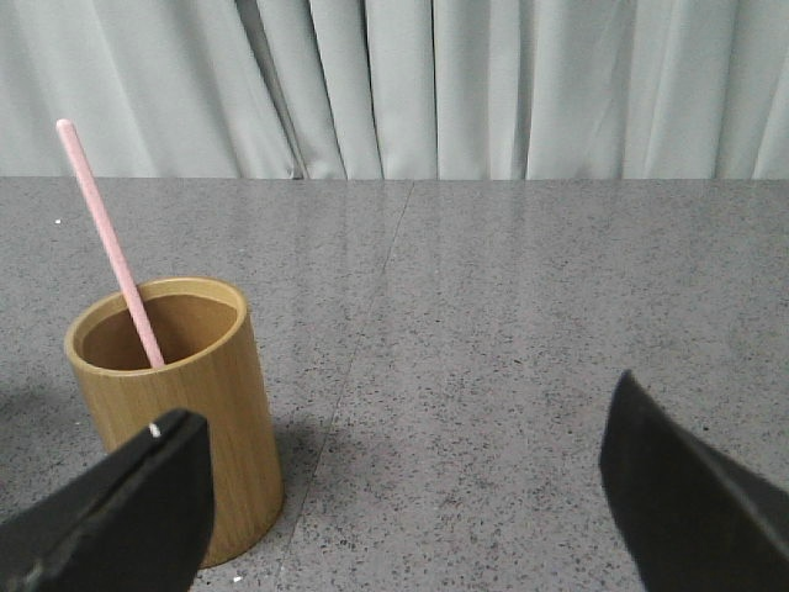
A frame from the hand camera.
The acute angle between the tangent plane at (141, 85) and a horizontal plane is 88 degrees.
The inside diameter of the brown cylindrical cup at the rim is 7.6 centimetres.
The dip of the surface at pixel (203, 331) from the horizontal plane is 85 degrees.
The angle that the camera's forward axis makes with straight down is 58 degrees.
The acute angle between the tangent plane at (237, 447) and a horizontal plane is 89 degrees.
